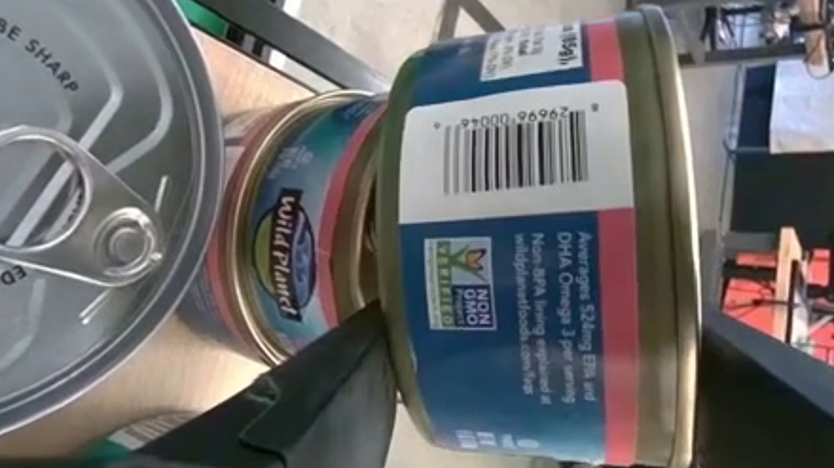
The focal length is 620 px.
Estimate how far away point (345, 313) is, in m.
0.128
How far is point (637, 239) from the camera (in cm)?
8.5
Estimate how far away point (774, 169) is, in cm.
476.0
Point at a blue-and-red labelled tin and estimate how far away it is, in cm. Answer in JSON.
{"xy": [537, 213], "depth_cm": 8.7}
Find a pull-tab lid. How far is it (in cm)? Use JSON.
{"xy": [52, 143], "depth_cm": 9.5}
